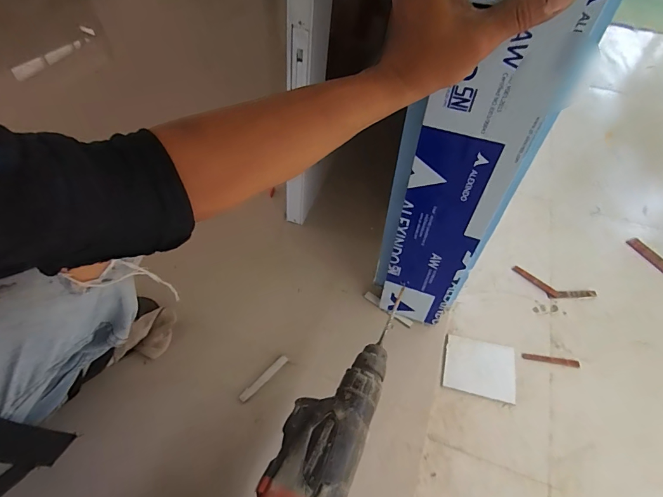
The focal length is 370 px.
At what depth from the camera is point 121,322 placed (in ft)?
1.167

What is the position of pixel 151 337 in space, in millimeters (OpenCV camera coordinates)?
(-294, 146, 608)

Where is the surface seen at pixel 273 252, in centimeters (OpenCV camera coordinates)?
(-11.7, 0.8, 75.4)

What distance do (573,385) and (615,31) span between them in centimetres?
159.9

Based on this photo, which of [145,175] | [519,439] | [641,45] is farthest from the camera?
[641,45]

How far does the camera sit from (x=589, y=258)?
0.777 metres

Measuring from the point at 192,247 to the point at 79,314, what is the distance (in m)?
0.440

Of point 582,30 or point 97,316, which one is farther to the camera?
point 97,316

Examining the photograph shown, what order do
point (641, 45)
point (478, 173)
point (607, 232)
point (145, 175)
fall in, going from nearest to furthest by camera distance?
point (145, 175), point (478, 173), point (607, 232), point (641, 45)

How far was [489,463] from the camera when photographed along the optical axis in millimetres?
538

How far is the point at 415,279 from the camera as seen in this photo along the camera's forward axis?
56.7 cm

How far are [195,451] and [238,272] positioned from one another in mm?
310

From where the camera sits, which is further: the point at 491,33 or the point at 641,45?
the point at 641,45

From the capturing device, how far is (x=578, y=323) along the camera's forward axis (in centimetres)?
67.8

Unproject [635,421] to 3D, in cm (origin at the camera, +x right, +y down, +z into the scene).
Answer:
(47.1, 26.9, 57.6)

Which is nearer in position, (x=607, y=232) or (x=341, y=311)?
(x=341, y=311)

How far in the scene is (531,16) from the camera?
0.854 feet

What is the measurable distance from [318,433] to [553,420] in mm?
401

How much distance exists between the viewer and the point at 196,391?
626 millimetres

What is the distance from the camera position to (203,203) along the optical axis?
11.53 inches

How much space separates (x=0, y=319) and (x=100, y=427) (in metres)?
0.392

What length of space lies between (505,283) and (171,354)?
0.638 m

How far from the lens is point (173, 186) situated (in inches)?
10.34
